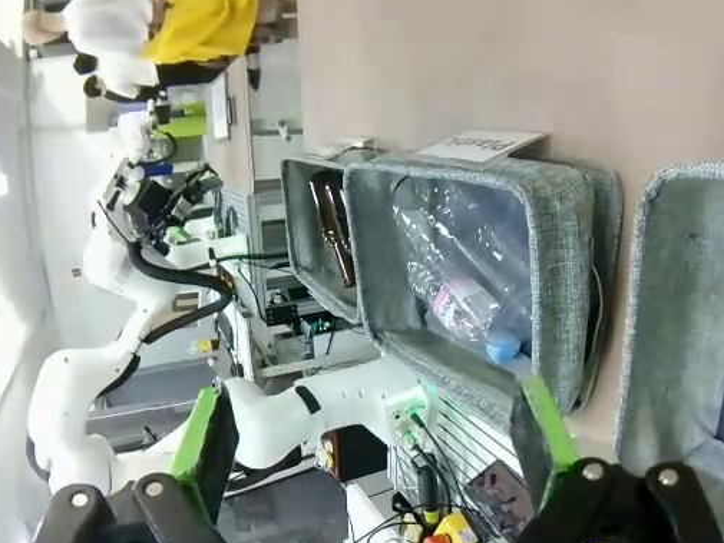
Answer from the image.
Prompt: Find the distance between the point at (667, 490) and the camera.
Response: 84 mm

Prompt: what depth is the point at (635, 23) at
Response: 316 mm

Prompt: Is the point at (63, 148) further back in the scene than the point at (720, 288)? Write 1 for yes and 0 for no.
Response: 1

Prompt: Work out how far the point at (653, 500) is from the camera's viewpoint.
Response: 85 mm

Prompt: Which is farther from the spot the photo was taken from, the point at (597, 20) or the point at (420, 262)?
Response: the point at (420, 262)

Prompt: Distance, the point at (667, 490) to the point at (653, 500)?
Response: 3 mm

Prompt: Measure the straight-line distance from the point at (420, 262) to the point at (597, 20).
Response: 357 mm

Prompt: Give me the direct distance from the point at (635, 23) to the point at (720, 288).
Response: 199 mm

